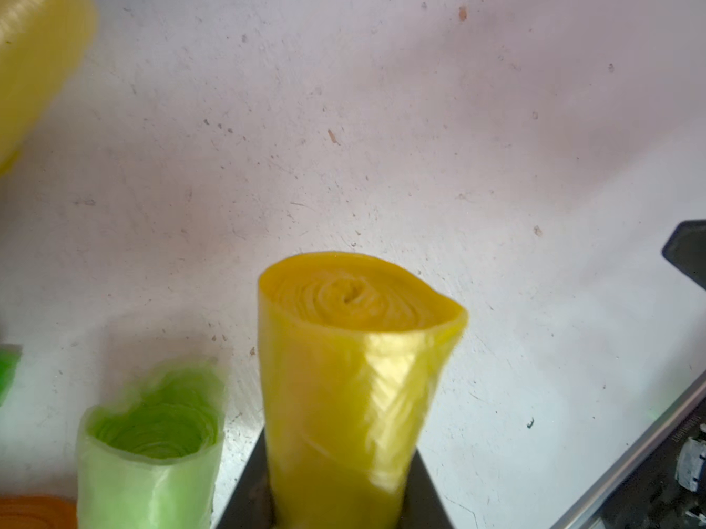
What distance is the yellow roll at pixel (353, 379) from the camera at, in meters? 0.059 m
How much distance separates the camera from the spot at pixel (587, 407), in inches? 10.9 in
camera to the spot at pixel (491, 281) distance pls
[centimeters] 23.3 cm
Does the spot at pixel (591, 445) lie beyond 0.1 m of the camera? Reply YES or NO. YES
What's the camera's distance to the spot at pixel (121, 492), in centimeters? 11.8 cm
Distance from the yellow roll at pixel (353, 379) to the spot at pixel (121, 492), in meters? 0.113 m
